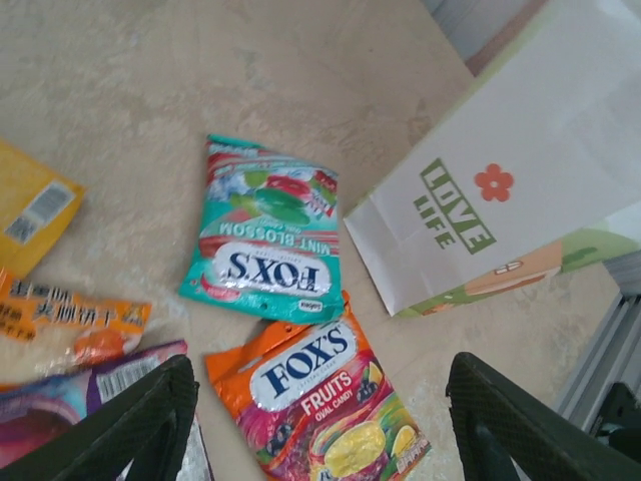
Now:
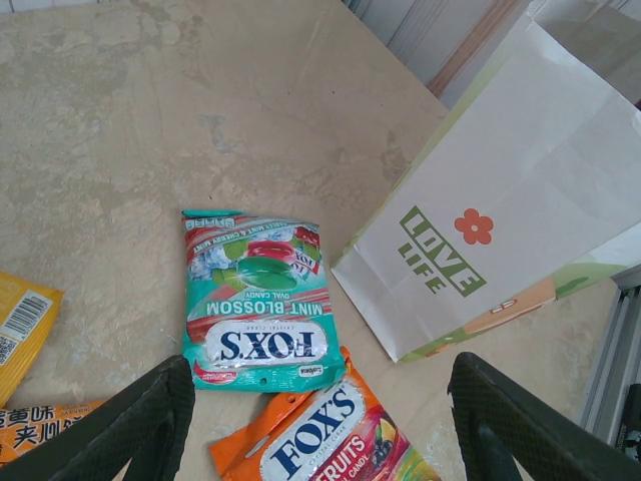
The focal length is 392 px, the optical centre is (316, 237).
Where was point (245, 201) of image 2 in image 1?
[270, 139]
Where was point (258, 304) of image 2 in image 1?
[270, 232]
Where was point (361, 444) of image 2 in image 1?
[348, 380]
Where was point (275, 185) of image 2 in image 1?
[301, 130]
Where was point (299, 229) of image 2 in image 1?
[319, 173]
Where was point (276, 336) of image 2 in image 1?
[283, 265]
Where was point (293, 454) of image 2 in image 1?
[283, 376]
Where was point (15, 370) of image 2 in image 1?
[34, 251]
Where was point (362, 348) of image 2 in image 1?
[361, 297]
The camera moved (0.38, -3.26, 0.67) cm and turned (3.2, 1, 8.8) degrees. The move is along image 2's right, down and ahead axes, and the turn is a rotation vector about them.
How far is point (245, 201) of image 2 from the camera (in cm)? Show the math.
Match in image 1: (270, 139)
Lens distortion: small
Corrected for the turn = (270, 139) rotated by (-3.2, -1, -8.8) degrees = (251, 170)
Disparity in y = 170 - 201 = -31 px
Pixels from centre = 170 - 237 = -67 px
Depth = (focal length * move down - pixels from centre * move ahead) / disparity = (392 * (-3.26) - (-67) * 0.67) / (-31) = (-1277.92 - (-44.89)) / (-31) = -1233.03 / (-31) = 39.8 cm
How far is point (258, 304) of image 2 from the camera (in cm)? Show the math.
Match in image 1: (270, 232)
Lens distortion: small
Corrected for the turn = (270, 232) rotated by (-3.2, -1, -8.8) degrees = (264, 261)
Disparity in y = 261 - 304 = -43 px
Pixels from centre = 261 - 237 = 24 px
Depth = (focal length * move down - pixels from centre * move ahead) / disparity = (392 * (-3.26) - 24 * 0.67) / (-43) = (-1277.92 - 16.08) / (-43) = -1294 / (-43) = 30.1 cm
